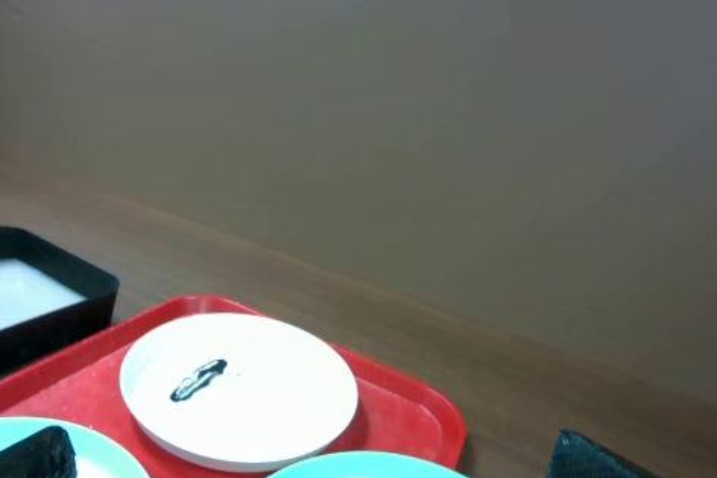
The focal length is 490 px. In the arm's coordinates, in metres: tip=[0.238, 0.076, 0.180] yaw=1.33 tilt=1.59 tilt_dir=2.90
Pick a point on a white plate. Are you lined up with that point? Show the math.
White plate: pixel (237, 393)
Going straight down, the gripper lands: below the image
Gap right in the image ≈ -0.025 m
Gap up in the image ≈ 0.250 m
Image right, in the arm's axes = (cos(yaw), sin(yaw)) = (cos(1.33), sin(1.33)) = (0.238, 0.971)
Image up, in the arm's axes = (-sin(yaw), cos(yaw)) = (-0.971, 0.238)
Move = gap right · image right + gap up · image up = -0.025 · (0.238, 0.971) + 0.250 · (-0.971, 0.238) = (-0.249, 0.035) m
Target = tip + move = (0.238, 0.076) + (-0.249, 0.035) = (-0.011, 0.111) m
Length of the move = √((-0.249)² + 0.035²) = 0.251 m
Lined up (within 0.02 m)? 0.251 ≥ 0.02, so no
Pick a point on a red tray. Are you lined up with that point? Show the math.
Red tray: pixel (415, 418)
Going straight down, the gripper lands: below the image
Gap right in the image ≈ 0.124 m
Gap up in the image ≈ 0.258 m
Image right, in the arm's axes = (cos(yaw), sin(yaw)) = (cos(1.33), sin(1.33)) = (0.238, 0.971)
Image up, in the arm's axes = (-sin(yaw), cos(yaw)) = (-0.971, 0.238)
Move = gap right · image right + gap up · image up = 0.124 · (0.238, 0.971) + 0.258 · (-0.971, 0.238) = (-0.221, 0.182) m
Target = tip + move = (0.238, 0.076) + (-0.221, 0.182) = (0.017, 0.258) m
Length of the move = √((-0.221)² + 0.182²) = 0.286 m
Lined up (within 0.02 m)? 0.286 ≥ 0.02, so no
